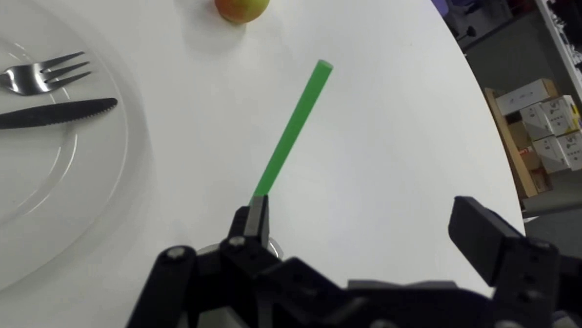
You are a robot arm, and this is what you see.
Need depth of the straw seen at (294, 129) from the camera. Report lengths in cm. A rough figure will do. Around 17 cm.
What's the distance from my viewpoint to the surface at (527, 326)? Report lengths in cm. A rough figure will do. Around 7 cm.
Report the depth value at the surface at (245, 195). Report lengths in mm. Around 368 mm.
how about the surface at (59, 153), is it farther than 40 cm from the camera No.
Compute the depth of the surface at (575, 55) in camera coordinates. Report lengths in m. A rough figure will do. Around 1.79 m.
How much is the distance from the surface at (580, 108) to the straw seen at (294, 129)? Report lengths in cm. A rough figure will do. Around 217 cm.
